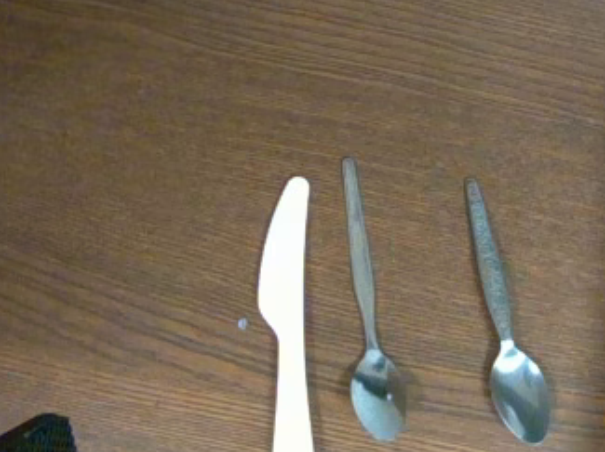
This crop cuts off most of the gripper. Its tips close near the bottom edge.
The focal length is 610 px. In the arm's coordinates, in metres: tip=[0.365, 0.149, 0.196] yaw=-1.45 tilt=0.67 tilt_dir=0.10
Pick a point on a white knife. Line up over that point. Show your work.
White knife: at (280, 283)
Going straight down, the gripper lands at: (355, 389)
Error right in the image: about -0.038 m
Error up in the image: about 0.051 m
Image right, in the arm's axes = (cos(yaw), sin(yaw)) = (cos(-1.45), sin(-1.45)) = (0.121, -0.993)
Image up, in the arm's axes = (-sin(yaw), cos(yaw)) = (0.993, 0.121)
Move = error right * image right + error up * image up = -0.038 * (0.121, -0.993) + 0.051 * (0.993, 0.121) = (0.046, 0.044) m
Target = tip + move = (0.365, 0.149) + (0.046, 0.044) = (0.411, 0.193) m
Distance to move = sqrt(0.046^2 + 0.044^2) = 0.064 m
Lined up before moving (within 0.02 m)? 0.064 >= 0.02, so no
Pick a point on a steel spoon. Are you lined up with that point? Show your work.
Steel spoon: at (520, 389)
Going straight down, the gripper lands at: (355, 389)
Error right in the image: about 0.082 m
Error up in the image: about 0.001 m
Image right, in the arm's axes = (cos(yaw), sin(yaw)) = (cos(-1.45), sin(-1.45)) = (0.121, -0.993)
Image up, in the arm's axes = (-sin(yaw), cos(yaw)) = (0.993, 0.121)
Move = error right * image right + error up * image up = 0.082 * (0.121, -0.993) + 0.001 * (0.993, 0.121) = (0.011, -0.081) m
Target = tip + move = (0.365, 0.149) + (0.011, -0.081) = (0.376, 0.068) m
Distance to move = sqrt(0.011^2 + (-0.081)^2) = 0.082 m
Lined up (within 0.02 m)? 0.082 >= 0.02, so no
